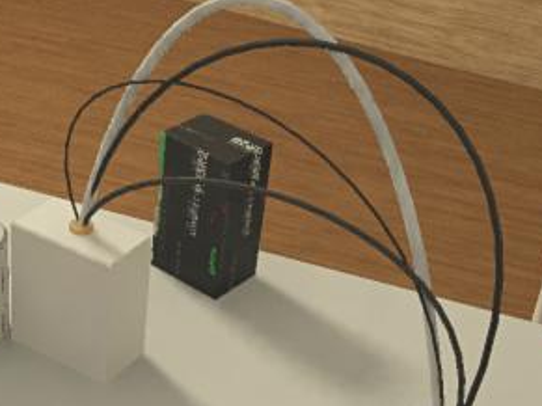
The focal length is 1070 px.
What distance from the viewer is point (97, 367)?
0.95m

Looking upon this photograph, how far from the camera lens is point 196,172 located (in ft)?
3.42

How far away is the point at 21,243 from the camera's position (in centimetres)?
93.4

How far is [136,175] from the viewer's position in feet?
8.59

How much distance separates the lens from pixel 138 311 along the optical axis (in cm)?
96.4

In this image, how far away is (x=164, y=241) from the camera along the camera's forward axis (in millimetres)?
1105

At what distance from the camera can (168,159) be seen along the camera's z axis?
105.9 cm

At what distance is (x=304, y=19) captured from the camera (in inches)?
31.11

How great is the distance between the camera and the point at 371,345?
105.8 cm
